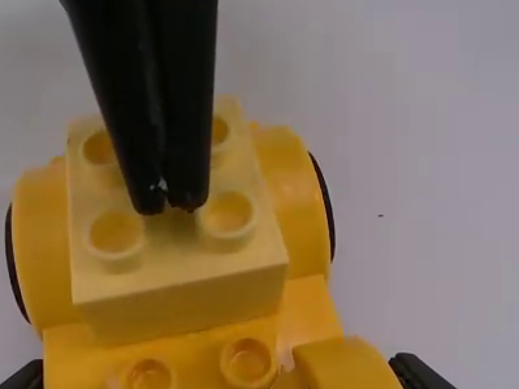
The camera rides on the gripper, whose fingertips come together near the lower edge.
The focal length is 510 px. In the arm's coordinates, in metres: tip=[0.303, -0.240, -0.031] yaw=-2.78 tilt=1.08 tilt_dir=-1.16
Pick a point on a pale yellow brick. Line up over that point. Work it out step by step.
Pale yellow brick: at (182, 299)
Where the gripper would land: (221, 387)
Gap right in the image ≈ -0.004 m
Gap up in the image ≈ 0.007 m
Image right, in the arm's axes = (cos(yaw), sin(yaw)) = (cos(-2.78), sin(-2.78)) = (-0.935, -0.354)
Image up, in the arm's axes = (-sin(yaw), cos(yaw)) = (0.354, -0.935)
Move = gap right × image right + gap up × image up = -0.004 × (-0.935, -0.354) + 0.007 × (0.354, -0.935) = (0.006, -0.005) m
Target = tip + move = (0.303, -0.240) + (0.006, -0.005) = (0.309, -0.245) m
Distance to move = √(0.006² + (-0.005)²) = 0.008 m
Already lined up (within 0.02 m)? 0.008 < 0.02, so yes
